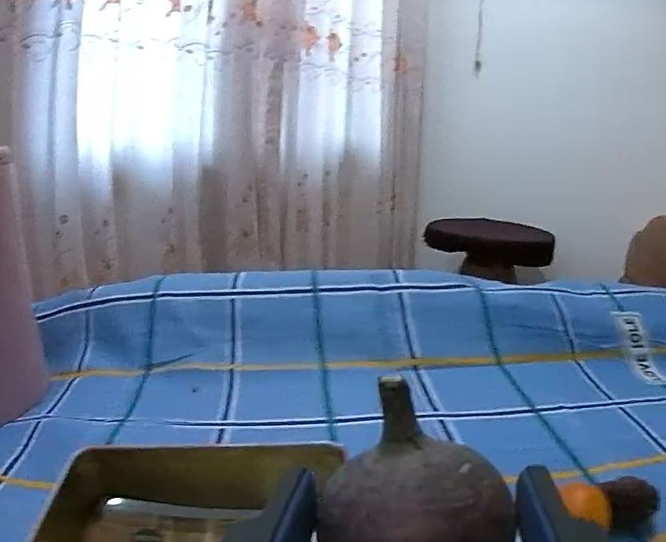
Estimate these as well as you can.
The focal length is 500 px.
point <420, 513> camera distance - 0.09 m.
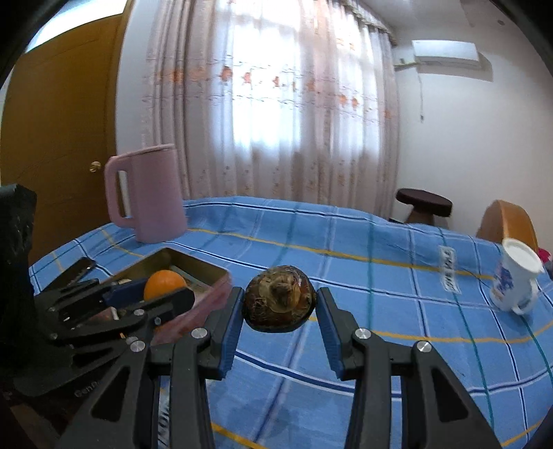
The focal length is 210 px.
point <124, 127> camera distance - 0.74 m.
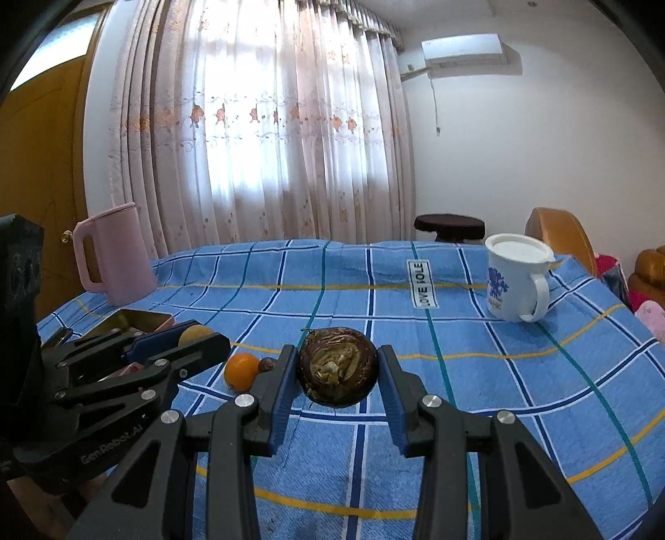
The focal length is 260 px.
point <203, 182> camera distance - 1.02 m.
